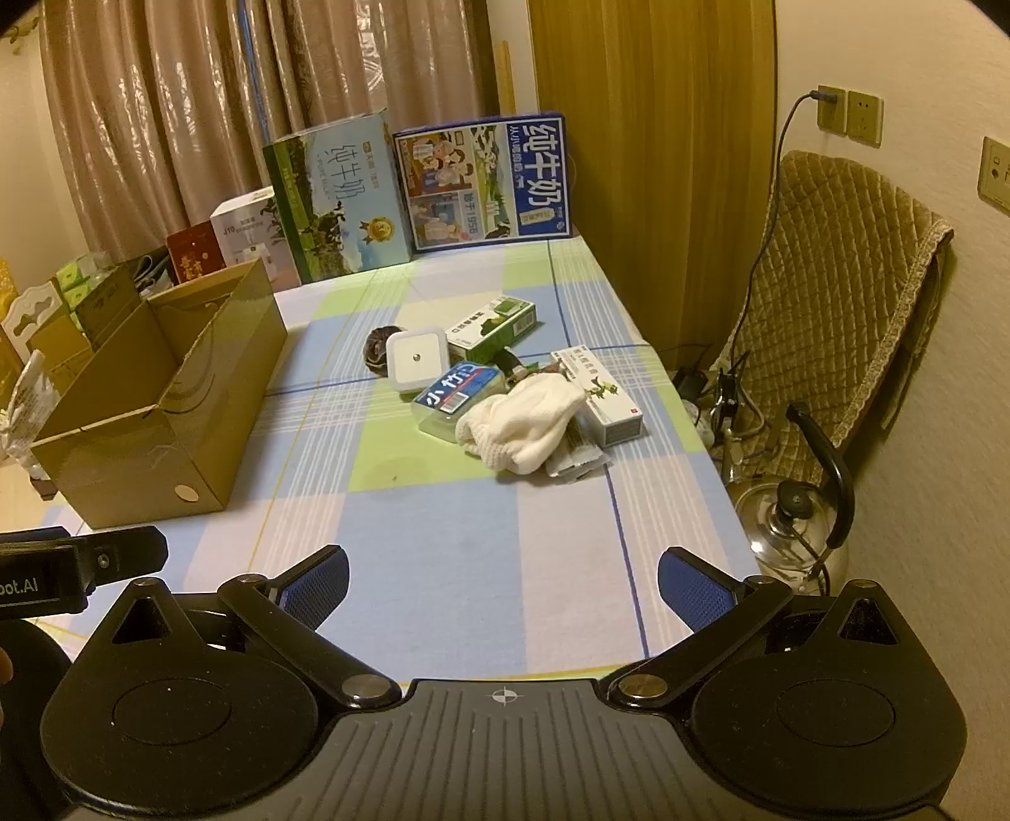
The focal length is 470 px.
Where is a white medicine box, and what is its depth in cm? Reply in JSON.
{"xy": [600, 401], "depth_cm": 40.7}
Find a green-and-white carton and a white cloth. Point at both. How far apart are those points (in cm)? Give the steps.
Green-and-white carton: at (496, 323), depth ≈ 51.9 cm
White cloth: at (524, 427), depth ≈ 35.8 cm
Difference in the image plane ≈ 12.3 cm
Depth difference = 51.9 − 35.8 = 16.1 cm
Distance = √(difference in the image plane² + depth difference²) = √(12.3² + 16.1²) = 20.3 cm
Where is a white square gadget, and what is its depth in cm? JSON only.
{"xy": [417, 360], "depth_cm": 47.7}
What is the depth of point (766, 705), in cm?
4.8
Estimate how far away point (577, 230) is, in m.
0.79
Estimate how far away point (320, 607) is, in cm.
10.2
